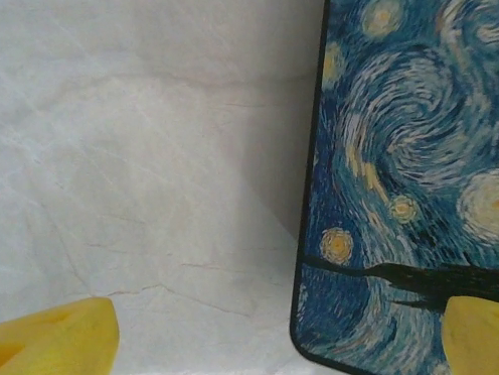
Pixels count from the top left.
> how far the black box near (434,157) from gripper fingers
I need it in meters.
Around 0.109 meters to the black box near (434,157).
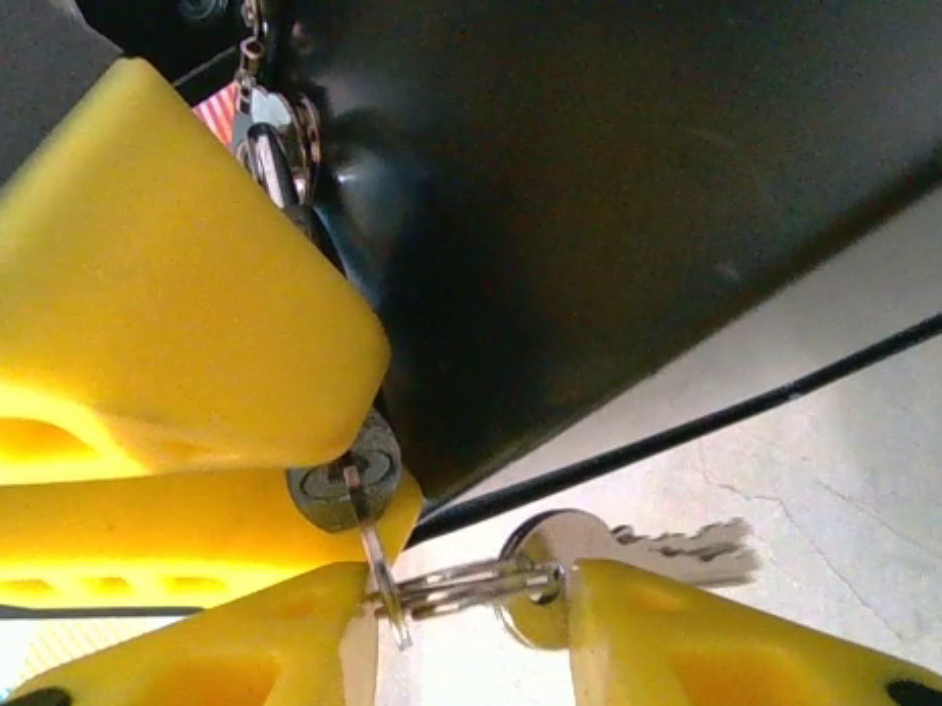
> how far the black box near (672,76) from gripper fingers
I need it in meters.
Around 0.066 meters to the black box near (672,76).
